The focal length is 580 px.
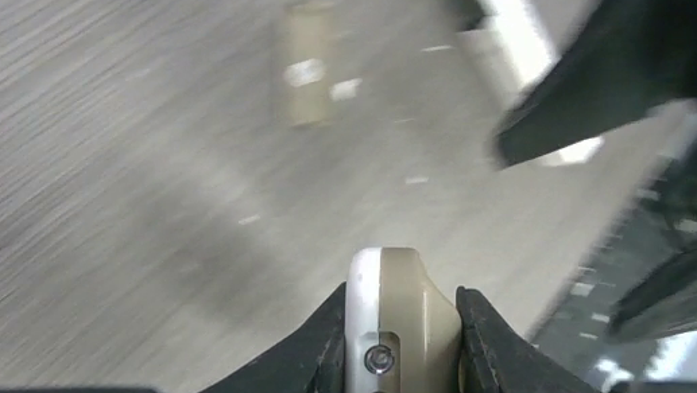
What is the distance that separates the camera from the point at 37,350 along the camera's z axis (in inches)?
9.54

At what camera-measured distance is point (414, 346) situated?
0.099 meters

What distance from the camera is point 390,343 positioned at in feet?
0.326

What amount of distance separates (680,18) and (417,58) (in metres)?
0.166

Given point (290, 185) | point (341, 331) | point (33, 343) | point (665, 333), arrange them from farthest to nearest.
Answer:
point (290, 185), point (33, 343), point (665, 333), point (341, 331)

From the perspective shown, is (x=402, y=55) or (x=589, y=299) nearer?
(x=402, y=55)

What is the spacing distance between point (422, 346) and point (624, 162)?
0.355 m

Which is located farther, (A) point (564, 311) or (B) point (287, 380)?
(A) point (564, 311)

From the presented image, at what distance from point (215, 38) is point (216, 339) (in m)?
0.137

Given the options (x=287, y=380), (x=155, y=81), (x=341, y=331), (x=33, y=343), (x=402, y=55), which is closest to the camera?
(x=287, y=380)

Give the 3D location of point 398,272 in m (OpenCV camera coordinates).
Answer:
(0.009, 0.013, 0.102)

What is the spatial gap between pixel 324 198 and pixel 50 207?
0.387 feet

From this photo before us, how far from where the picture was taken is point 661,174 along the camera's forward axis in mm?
415

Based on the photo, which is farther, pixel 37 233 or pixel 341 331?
pixel 37 233

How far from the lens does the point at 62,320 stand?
9.69 inches

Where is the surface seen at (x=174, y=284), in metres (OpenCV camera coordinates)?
(-0.076, 0.039, 0.265)

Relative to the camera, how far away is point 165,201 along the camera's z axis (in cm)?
26.4

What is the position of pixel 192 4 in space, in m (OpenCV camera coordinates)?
(-0.068, -0.085, 0.270)

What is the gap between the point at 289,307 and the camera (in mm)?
288

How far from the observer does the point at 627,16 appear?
164 mm

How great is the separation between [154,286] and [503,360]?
204 millimetres

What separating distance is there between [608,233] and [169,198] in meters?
0.289

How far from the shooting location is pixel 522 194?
35.5 centimetres
